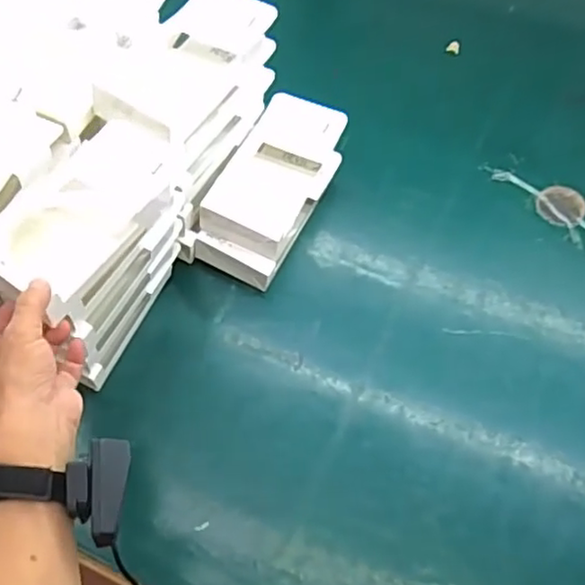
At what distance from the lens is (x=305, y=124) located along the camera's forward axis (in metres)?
0.77

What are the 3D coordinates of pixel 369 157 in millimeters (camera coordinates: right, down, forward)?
(97, -171, 843)

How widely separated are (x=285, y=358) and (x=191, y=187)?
21.3 centimetres

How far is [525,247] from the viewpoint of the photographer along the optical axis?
2.551 ft

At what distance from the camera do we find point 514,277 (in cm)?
75.7

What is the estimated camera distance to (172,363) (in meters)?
0.70

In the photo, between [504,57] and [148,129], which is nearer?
[148,129]

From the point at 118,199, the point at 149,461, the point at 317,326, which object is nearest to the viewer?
the point at 118,199

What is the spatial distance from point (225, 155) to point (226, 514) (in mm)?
398

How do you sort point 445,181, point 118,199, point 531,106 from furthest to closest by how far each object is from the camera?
point 531,106, point 445,181, point 118,199

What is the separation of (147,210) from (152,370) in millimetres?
206

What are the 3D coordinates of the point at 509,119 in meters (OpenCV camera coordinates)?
(0.286, -0.227, 0.896)

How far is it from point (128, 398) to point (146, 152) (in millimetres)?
267

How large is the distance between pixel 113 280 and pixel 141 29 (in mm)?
272

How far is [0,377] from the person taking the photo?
0.44 metres

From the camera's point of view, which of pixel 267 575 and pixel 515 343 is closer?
pixel 267 575

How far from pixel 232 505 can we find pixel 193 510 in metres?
0.04

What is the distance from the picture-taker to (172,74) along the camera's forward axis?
0.66 m

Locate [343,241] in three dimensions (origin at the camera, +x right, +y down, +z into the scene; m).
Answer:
(0.061, -0.060, 0.784)

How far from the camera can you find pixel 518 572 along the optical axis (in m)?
0.61

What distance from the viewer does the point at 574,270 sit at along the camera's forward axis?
761 mm

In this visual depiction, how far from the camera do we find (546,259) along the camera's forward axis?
77.0 centimetres

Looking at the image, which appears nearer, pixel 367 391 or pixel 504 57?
pixel 367 391
